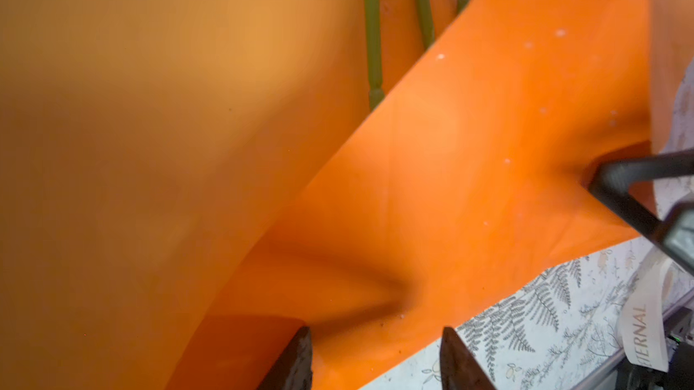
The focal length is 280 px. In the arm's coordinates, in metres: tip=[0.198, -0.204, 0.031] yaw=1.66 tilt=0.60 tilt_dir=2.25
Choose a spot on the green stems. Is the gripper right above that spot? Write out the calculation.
Green stems: at (371, 29)
Going straight down, the gripper lands at: (350, 310)
Error right in the image ≈ 0.007 m
Error up in the image ≈ 0.098 m
Image right, in the arm's axes = (cos(yaw), sin(yaw)) = (cos(1.66), sin(1.66)) = (-0.089, 0.996)
Image up, in the arm's axes = (-sin(yaw), cos(yaw)) = (-0.996, -0.089)
Move = error right × image right + error up × image up = 0.007 × (-0.089, 0.996) + 0.098 × (-0.996, -0.089) = (-0.098, -0.002) m
Target = tip + move = (0.198, -0.204) + (-0.098, -0.002) = (0.100, -0.206) m
Length of the move = √((-0.098)² + (-0.002)²) = 0.098 m
Lined up (within 0.02 m)? 0.098 ≥ 0.02, so no
